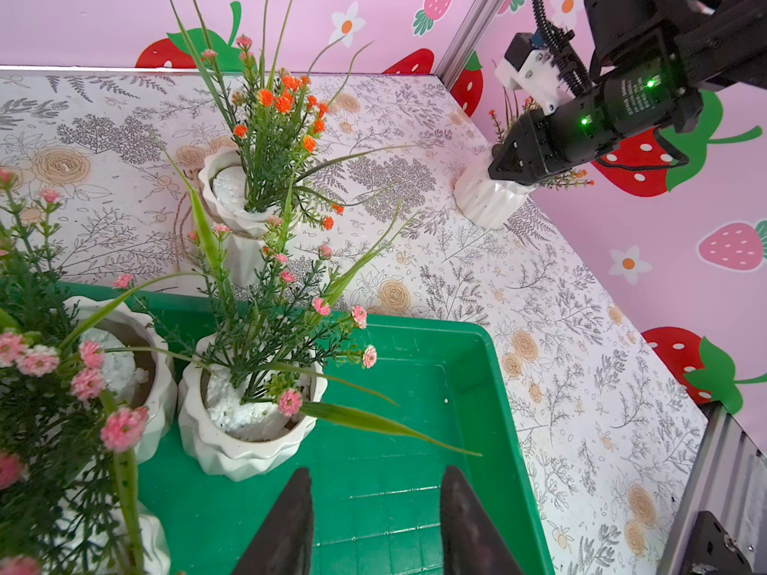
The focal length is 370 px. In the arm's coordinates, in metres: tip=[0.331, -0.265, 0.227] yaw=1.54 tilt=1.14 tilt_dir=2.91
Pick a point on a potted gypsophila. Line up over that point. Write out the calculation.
Potted gypsophila: pixel (253, 378)
Spot straight below the gripper: (259, 530)
Gap right in the image ≈ -0.028 m
Gap up in the image ≈ 0.067 m
Image right, in the arm's axes = (cos(yaw), sin(yaw)) = (cos(1.54), sin(1.54)) = (0.031, 1.000)
Image up, in the arm's axes = (-sin(yaw), cos(yaw)) = (-1.000, 0.031)
Move = gap right × image right + gap up × image up = -0.028 × (0.031, 1.000) + 0.067 × (-1.000, 0.031) = (-0.068, -0.026) m
Target = tip + move = (0.331, -0.265) + (-0.068, -0.026) = (0.263, -0.291) m
Length of the move = √((-0.068)² + (-0.026)²) = 0.073 m
Lined up before the move (within 0.02 m)? 0.073 ≥ 0.02, so no
